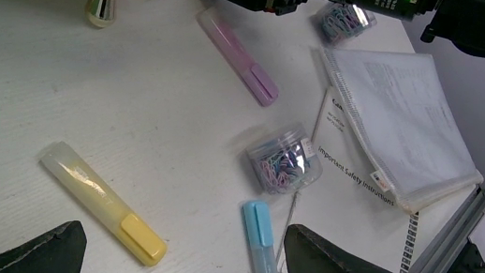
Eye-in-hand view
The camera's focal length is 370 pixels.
How wide is the yellow highlighter near 102,202, so I know how far to open the claw? Tell me briefly.
2.4 centimetres, roughly.
How long is the yellow highlighter near 102,202 in actual size? Tell me briefly.
Estimated 12.0 centimetres.
Measure the straight-line distance from the spiral notebook near 400,121 to the blue highlighter near 261,262. Answer in a sentence.
I'd say 32.8 centimetres.
Tell me the distance between the camera and the yellow highlighter near 102,202. Tell me briefly.
27.6 centimetres from the camera.
